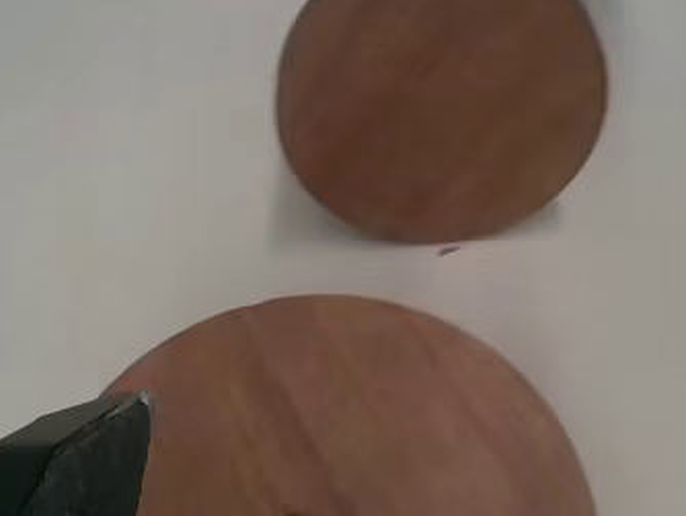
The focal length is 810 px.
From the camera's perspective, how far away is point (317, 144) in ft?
0.714

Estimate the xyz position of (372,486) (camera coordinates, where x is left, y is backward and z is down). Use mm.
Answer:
(-7, -191, 55)

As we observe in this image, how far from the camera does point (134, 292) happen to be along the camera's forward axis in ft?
0.818

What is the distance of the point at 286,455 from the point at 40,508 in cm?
13.4

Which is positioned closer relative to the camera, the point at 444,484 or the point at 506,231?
the point at 444,484

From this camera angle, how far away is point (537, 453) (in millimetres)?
191

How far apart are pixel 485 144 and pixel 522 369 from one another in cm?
6.0

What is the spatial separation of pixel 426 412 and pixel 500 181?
66 millimetres

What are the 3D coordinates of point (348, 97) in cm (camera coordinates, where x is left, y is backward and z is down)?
(-0.1, -20.9, -4.0)

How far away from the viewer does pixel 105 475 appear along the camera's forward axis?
0.278 ft

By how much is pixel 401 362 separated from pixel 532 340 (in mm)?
38

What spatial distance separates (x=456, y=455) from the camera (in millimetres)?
193

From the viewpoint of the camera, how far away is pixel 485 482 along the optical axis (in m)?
0.188

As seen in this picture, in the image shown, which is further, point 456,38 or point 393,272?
point 393,272

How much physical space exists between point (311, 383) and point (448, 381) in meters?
0.036

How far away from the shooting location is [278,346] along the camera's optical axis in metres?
0.219

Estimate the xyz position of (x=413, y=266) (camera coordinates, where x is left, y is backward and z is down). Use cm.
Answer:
(-2.1, -24.0, 0.3)

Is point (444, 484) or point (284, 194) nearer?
point (444, 484)

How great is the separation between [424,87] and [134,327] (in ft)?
0.360

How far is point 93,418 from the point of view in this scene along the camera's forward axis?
0.086m

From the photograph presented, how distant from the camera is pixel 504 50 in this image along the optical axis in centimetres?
19.8
